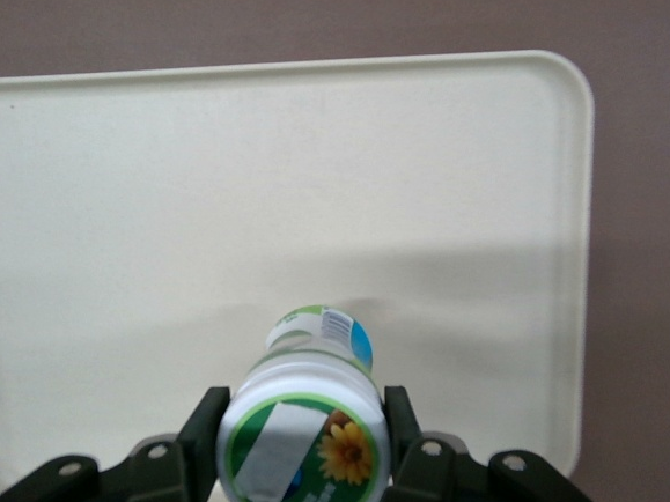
Need to know if the green gum seen at <306, 434> is further from the camera than the surface at <120, 326>. (yes/no)
Answer: no
The surface at <30, 32> is how far from the camera? (in inches)
Answer: 9.9
Would you say the surface at <456, 43> sits under 4.5 inches away from the camera? (yes/no)
Answer: no
How long would a straight line from the green gum seen at <306, 434> to the surface at <38, 257> be? (in inches)
Answer: 9.0
For this image, determine the depth of the surface at <602, 119>. (in inches)
Answer: 10.0
How much distance separates the camera from the surface at <38, 257>? (in inches)
Answer: 10.7
Give me the direct distance from the surface at <30, 32> to the surface at <602, 119>. (in inches)
Answer: 13.1
The surface at <344, 220> is how far from the camera? (in inches)
Answer: 10.4
